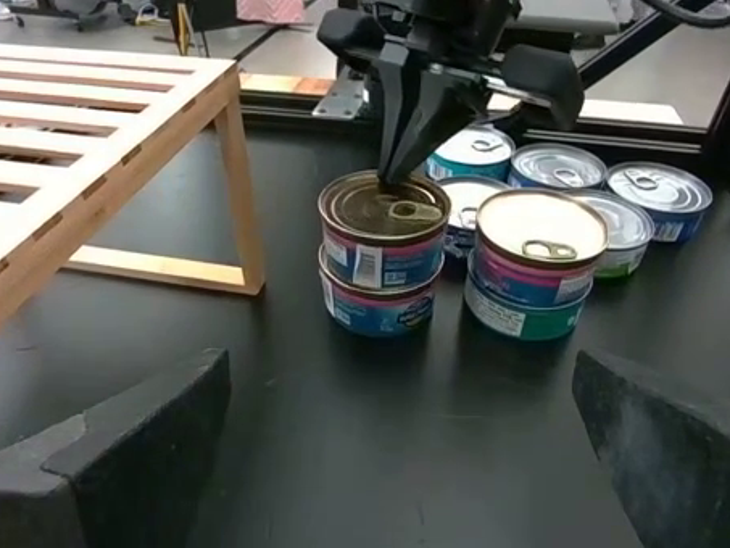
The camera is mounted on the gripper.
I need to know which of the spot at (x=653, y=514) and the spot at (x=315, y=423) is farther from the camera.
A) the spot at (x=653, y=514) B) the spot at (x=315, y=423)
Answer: B)
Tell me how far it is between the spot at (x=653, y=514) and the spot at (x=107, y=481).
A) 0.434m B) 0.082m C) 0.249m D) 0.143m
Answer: B)
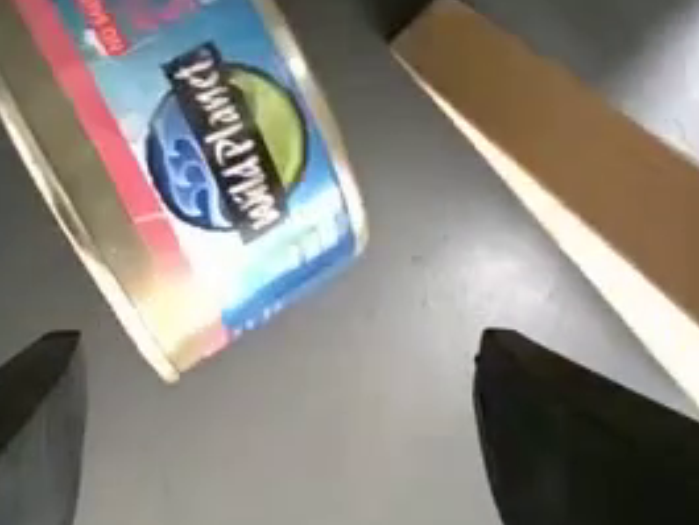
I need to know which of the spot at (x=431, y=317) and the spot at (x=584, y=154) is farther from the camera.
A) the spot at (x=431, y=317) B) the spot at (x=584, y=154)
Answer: A)
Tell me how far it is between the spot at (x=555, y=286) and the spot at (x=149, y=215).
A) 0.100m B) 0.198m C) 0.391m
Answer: B)
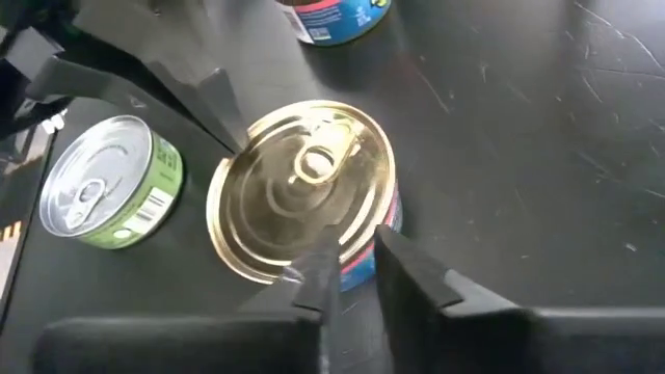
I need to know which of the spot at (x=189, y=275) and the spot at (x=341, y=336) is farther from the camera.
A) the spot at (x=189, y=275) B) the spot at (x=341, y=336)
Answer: A)
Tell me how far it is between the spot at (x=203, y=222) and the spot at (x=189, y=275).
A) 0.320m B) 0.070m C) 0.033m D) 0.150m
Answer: C)
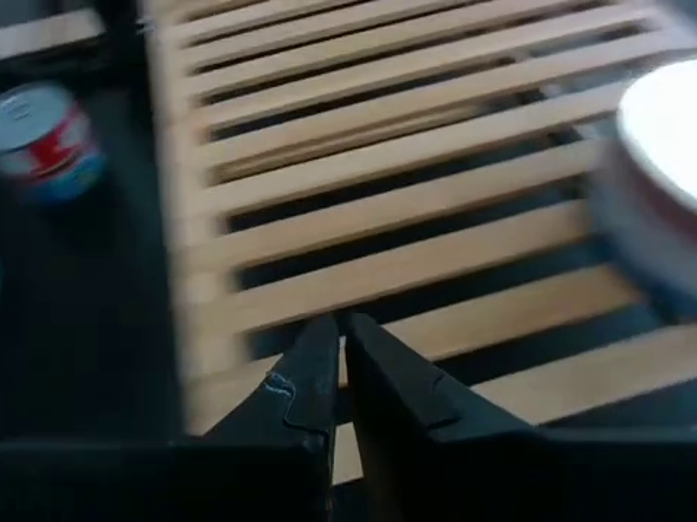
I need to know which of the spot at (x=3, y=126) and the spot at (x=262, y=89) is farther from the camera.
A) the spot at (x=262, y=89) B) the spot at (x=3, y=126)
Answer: B)
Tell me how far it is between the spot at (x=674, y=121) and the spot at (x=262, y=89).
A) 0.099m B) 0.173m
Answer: B)
